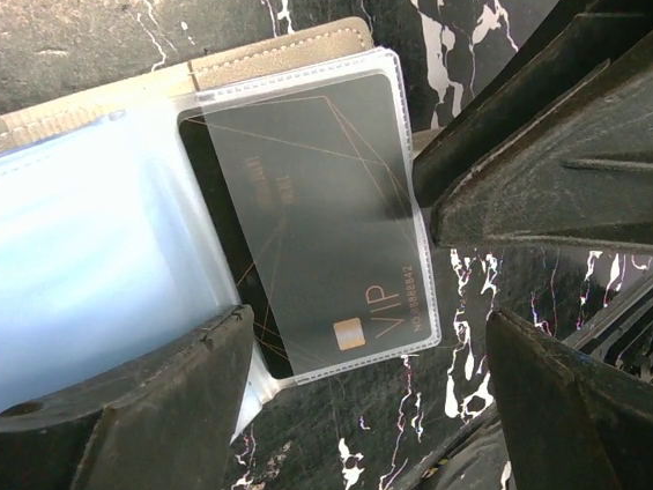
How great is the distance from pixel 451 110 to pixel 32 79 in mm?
138

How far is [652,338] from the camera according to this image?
1.296ft

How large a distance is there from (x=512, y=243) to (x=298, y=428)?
104 mm

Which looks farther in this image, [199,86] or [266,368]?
[266,368]

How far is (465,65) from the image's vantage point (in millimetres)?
191

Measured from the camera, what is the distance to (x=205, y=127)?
0.129 meters

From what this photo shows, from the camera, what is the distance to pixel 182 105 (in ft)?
0.422

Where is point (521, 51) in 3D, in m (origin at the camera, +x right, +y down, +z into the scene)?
(0.054, -0.054, 0.134)

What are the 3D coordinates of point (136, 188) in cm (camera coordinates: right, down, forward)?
(-4.6, -1.4, 12.6)

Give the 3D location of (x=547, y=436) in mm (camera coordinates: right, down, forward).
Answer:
(43, 37, 92)

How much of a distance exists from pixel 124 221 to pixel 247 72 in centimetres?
5.1

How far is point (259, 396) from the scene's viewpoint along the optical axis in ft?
0.528

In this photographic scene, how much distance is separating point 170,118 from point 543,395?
107mm

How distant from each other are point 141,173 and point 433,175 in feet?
0.254

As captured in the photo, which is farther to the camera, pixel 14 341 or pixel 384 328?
pixel 384 328

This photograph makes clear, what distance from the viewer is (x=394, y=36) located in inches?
6.57

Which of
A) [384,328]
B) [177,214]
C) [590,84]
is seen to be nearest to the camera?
[590,84]

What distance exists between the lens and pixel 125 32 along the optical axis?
12.0cm

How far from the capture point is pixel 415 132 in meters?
0.181

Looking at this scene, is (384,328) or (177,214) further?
(384,328)

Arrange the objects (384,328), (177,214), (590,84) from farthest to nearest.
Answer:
1. (384,328)
2. (177,214)
3. (590,84)

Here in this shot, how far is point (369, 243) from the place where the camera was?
14.5cm
